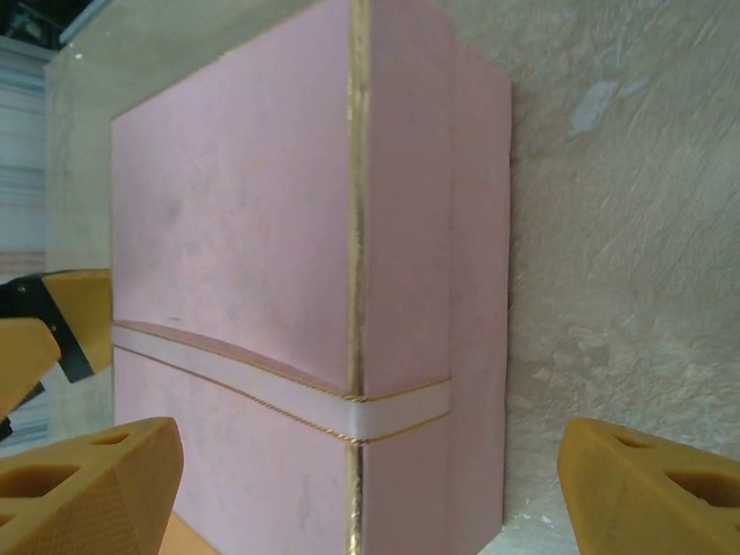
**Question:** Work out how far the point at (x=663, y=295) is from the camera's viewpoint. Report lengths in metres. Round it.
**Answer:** 0.12 metres.

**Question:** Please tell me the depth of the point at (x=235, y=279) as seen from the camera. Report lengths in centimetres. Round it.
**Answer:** 13 centimetres.

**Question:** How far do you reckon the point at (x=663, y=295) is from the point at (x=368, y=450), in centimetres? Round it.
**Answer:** 8 centimetres.

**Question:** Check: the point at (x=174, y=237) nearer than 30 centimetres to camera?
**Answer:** Yes.

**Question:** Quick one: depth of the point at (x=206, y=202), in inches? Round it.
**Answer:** 5 inches.

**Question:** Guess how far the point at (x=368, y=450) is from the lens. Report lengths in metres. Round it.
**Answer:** 0.10 metres.

